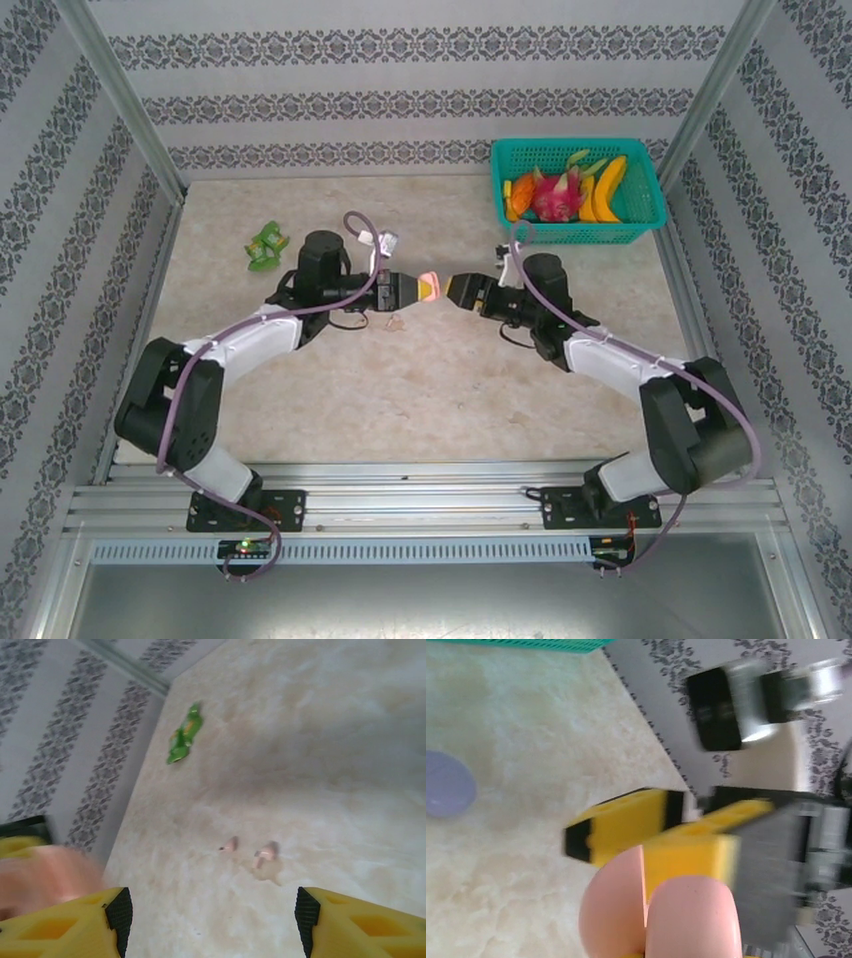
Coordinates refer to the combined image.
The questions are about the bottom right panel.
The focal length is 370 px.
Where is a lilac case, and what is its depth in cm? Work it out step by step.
Position in the image: (435, 783)
Edge pixels: (436, 751), (436, 817)
Apparent size = 817 - 751 = 66 px
True size: about 4.8 cm
Depth = focal length * true size / apparent size = 370 * 4.8 / 66 = 26.9 cm
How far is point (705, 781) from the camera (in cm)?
70.9
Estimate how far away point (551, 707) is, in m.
0.423
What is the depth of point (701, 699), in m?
0.189
